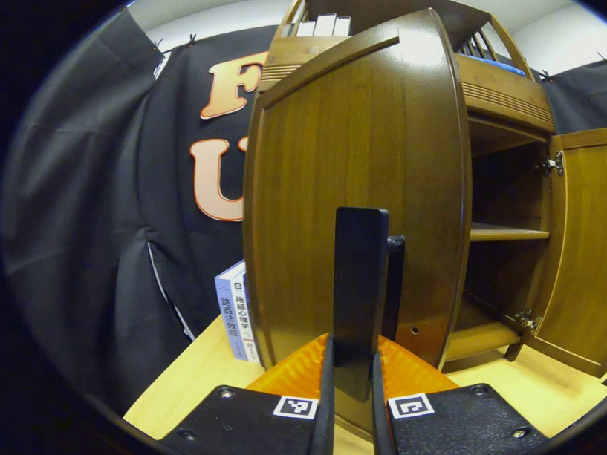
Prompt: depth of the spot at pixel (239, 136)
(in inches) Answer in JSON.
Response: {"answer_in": 27.0}

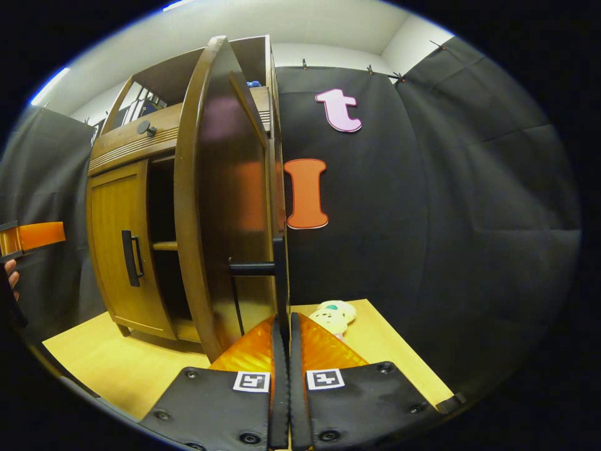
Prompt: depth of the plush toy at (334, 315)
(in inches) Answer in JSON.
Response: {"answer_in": 20.8}

